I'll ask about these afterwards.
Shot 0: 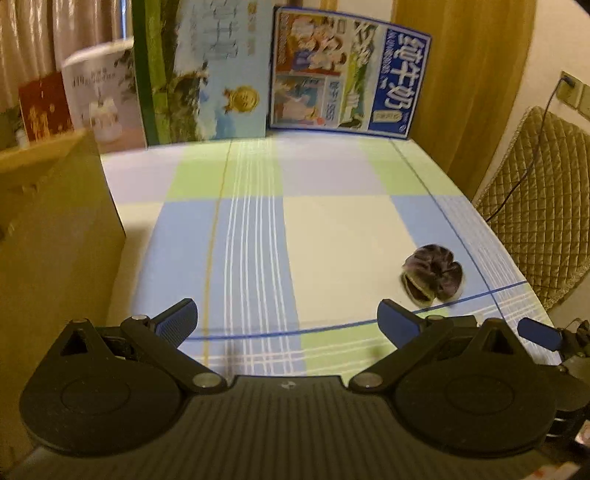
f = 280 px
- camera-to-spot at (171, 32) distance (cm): 28.1
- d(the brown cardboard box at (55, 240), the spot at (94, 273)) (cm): 6.2
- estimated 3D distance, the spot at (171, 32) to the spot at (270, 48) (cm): 15.1
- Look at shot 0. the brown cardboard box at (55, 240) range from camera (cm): 13.1
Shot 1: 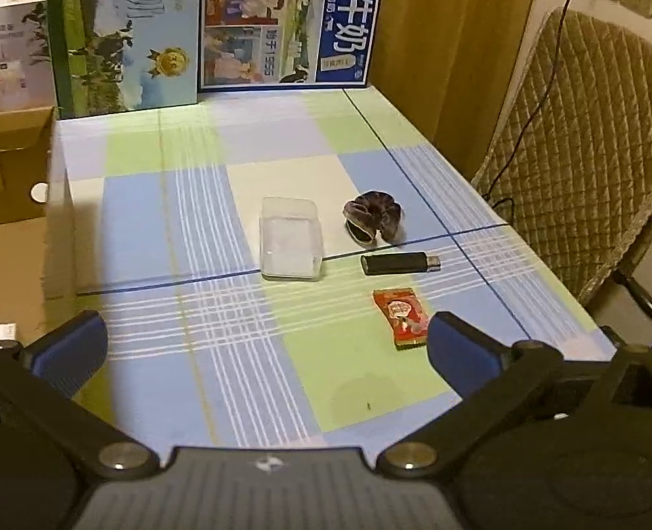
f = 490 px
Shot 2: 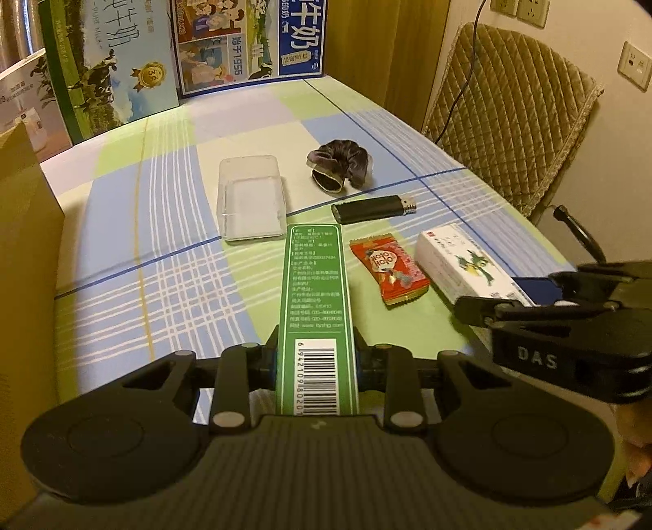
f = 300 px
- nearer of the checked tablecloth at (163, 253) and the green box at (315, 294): green box
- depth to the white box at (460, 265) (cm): 19.2
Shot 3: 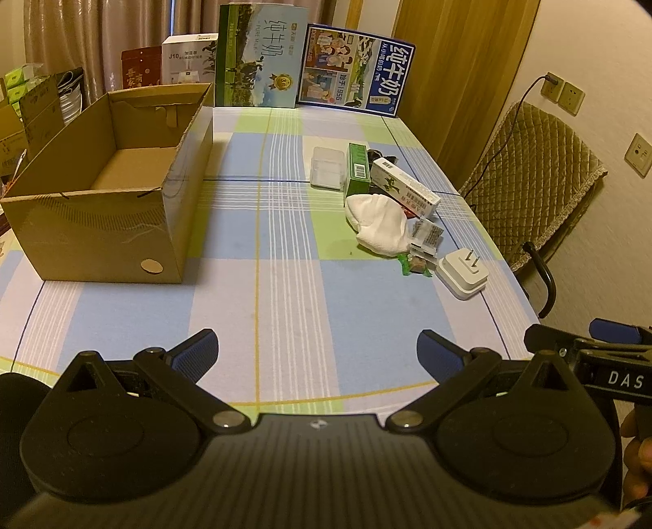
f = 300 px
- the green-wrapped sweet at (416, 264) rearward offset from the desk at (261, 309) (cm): 6.5
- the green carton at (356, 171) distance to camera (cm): 43.8
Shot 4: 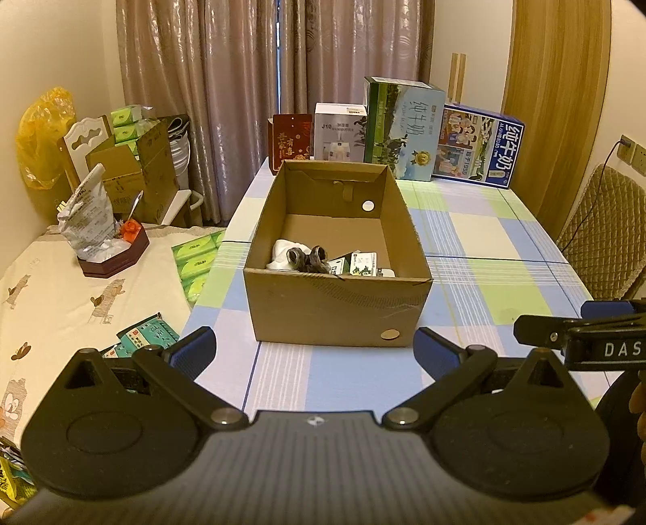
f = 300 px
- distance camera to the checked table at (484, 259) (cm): 55.5
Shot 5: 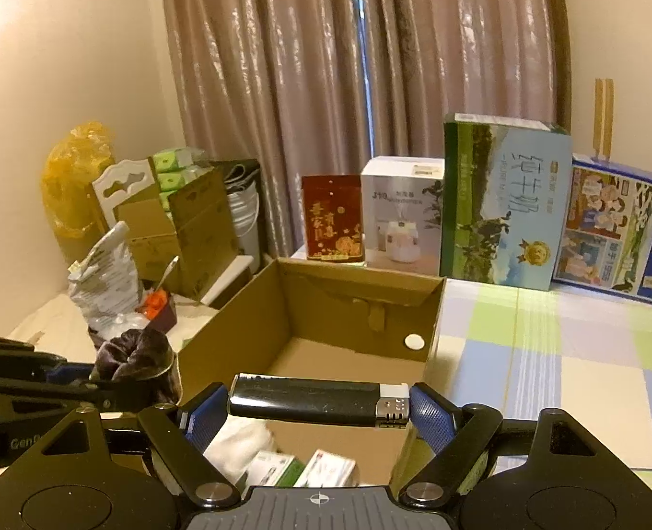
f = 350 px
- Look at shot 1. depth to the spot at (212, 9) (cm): 60.9
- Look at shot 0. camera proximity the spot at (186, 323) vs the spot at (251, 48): spot at (186, 323)
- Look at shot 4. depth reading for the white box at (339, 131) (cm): 73.2
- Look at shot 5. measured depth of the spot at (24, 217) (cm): 110.8
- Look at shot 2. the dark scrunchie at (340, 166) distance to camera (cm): 27.8
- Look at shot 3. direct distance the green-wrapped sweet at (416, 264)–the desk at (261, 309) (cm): 20.4
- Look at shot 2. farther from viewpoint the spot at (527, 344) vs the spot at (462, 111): spot at (462, 111)
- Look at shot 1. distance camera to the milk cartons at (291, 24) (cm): 66.3
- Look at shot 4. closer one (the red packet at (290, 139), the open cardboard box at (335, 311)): open cardboard box
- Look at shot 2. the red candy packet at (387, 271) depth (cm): 22.0
